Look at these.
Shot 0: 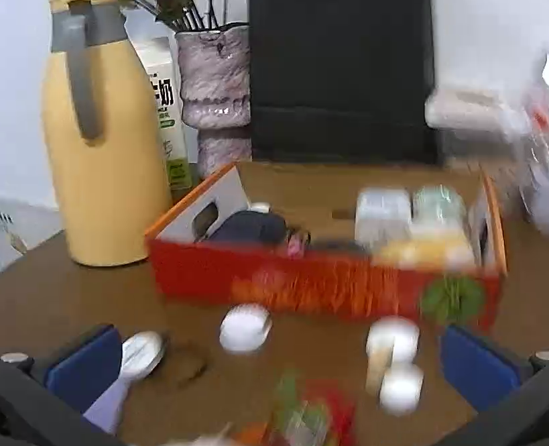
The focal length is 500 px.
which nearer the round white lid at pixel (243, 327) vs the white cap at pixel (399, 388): white cap
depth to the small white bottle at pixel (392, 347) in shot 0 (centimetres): 37.0
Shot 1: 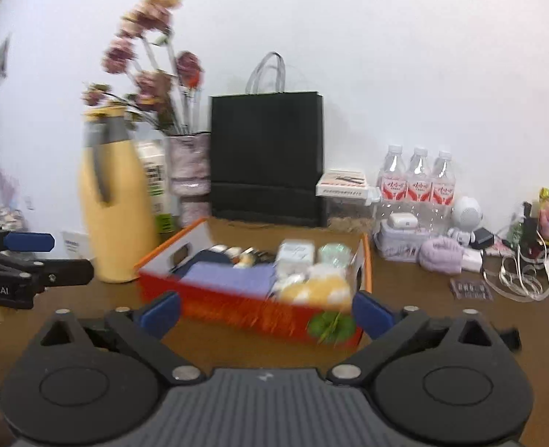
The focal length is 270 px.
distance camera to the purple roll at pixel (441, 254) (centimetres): 45.3
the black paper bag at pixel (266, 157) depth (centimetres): 55.8
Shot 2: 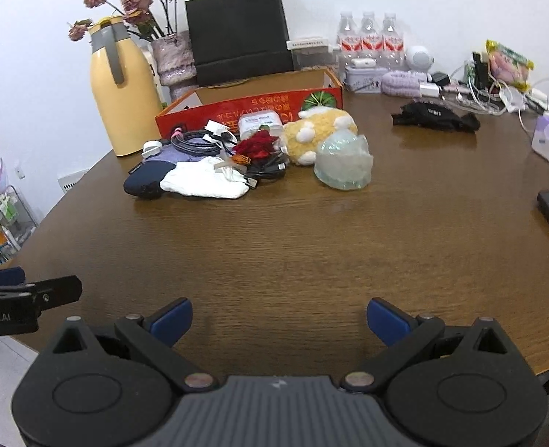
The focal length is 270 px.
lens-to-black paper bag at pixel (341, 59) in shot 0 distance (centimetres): 61.4
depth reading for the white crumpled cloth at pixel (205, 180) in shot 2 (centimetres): 31.9
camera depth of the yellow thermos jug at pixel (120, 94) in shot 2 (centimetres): 43.9
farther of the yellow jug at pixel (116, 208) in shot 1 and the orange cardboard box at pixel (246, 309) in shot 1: yellow jug
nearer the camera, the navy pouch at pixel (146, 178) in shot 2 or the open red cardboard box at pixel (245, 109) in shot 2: navy pouch
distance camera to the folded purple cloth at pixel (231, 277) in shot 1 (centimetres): 40.6
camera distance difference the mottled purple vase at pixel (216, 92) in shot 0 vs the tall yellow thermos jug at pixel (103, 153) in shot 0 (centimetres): 19.6
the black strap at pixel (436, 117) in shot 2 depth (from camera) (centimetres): 37.4
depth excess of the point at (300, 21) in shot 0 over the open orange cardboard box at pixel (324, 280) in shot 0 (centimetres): 20.4
